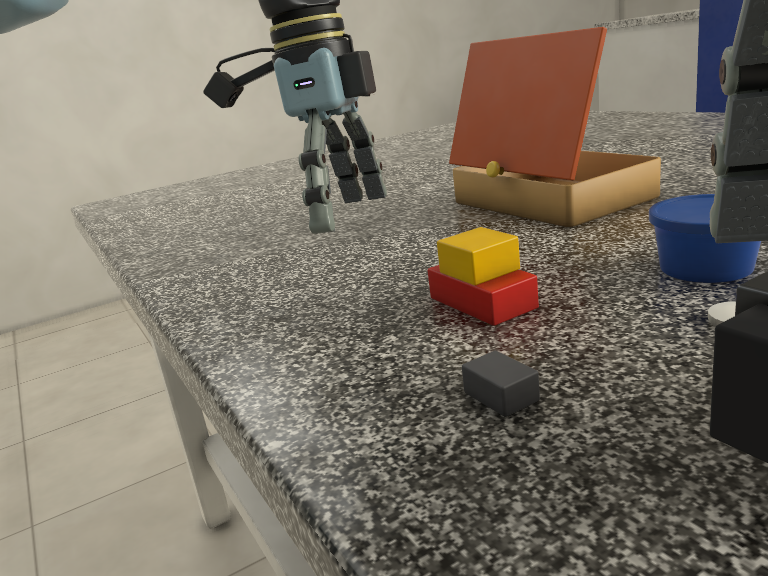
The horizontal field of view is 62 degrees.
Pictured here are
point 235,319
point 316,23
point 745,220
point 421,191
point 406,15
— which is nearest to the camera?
point 745,220

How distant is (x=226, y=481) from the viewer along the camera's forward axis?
4.319ft

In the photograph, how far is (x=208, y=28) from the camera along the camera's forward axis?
316.6 cm

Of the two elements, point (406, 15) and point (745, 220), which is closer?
point (745, 220)

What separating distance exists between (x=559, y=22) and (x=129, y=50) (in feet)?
9.094

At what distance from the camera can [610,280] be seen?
0.571m

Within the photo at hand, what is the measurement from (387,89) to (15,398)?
251.2 cm

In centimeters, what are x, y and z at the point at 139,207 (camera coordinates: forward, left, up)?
(120.9, 46.2, 15.2)

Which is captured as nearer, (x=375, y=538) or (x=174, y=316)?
(x=375, y=538)

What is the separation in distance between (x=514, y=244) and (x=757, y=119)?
0.331m

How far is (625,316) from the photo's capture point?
1.640 ft

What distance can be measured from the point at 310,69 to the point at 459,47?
3.682 metres

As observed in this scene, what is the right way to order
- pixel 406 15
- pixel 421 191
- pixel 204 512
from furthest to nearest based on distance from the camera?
pixel 406 15
pixel 204 512
pixel 421 191

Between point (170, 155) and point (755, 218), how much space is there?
3.292m

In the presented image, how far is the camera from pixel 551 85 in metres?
0.731

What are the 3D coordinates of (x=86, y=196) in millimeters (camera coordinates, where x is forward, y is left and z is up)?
(3068, 1427, 439)

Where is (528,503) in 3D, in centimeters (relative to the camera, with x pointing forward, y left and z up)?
(32.0, -7.2, -10.8)

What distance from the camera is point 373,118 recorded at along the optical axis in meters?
3.748

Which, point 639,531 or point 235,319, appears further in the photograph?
point 235,319

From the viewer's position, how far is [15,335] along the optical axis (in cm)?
298.2

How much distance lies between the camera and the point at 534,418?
0.388m

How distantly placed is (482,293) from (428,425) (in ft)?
0.497

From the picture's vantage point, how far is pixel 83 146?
301.0cm
